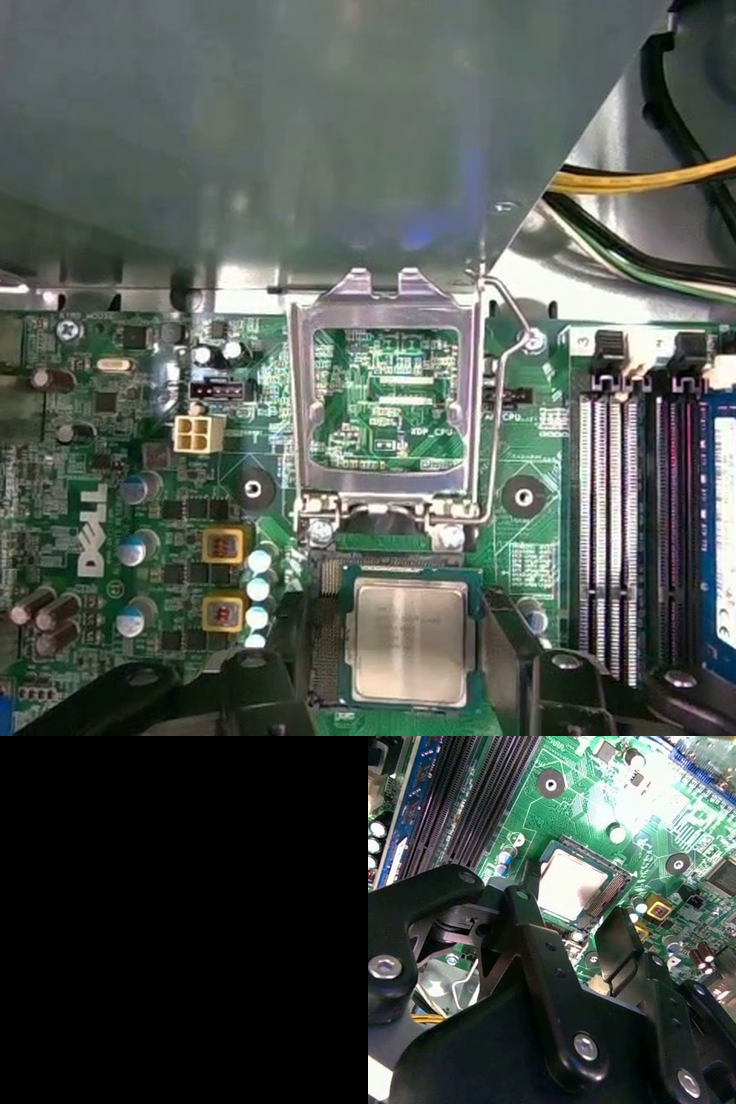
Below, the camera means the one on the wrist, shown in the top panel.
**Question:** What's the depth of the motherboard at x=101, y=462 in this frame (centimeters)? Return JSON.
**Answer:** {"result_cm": 17.1}

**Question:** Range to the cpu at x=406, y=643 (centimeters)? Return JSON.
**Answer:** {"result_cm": 15.7}

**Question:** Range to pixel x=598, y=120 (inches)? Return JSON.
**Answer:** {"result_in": 7.2}

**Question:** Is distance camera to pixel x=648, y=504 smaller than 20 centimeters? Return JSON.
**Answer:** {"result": true}

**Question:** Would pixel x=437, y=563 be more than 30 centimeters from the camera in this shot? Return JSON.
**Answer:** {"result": false}

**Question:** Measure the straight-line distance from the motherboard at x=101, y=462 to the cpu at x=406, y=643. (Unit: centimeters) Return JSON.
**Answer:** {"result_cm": 9.8}

